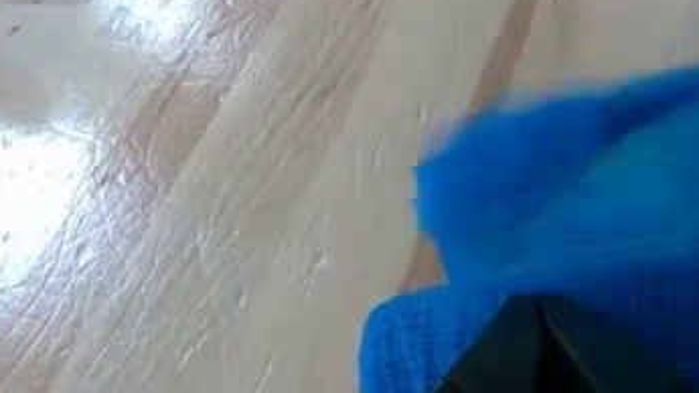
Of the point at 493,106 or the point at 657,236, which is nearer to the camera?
the point at 657,236

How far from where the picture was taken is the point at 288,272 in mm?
168

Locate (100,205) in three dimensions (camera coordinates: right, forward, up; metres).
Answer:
(-0.070, 0.205, -0.003)

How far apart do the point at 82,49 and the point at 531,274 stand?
204 millimetres

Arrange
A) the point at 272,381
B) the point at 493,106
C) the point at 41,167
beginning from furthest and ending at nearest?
the point at 41,167
the point at 493,106
the point at 272,381

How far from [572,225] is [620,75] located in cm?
7.6

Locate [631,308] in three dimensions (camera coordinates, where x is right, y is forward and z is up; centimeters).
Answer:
(4.5, 9.9, -1.8)

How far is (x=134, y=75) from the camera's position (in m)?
0.235

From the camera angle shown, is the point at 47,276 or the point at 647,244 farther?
the point at 47,276

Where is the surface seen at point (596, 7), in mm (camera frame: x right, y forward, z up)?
(71, 182, 55)

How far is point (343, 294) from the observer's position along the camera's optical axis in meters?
0.159

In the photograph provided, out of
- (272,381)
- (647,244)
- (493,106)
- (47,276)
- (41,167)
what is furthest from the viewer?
(41,167)

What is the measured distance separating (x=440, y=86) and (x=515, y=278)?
91 millimetres

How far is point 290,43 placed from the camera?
0.218m

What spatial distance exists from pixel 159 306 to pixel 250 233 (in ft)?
0.094

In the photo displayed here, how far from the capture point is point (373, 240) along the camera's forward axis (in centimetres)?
16.4

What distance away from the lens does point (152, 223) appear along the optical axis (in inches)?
7.62

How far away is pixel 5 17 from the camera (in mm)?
285

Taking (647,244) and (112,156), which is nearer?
(647,244)

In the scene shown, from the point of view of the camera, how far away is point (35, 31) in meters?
0.272

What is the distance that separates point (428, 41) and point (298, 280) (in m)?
0.083

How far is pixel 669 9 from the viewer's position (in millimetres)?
172

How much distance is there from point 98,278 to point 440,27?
4.70 inches
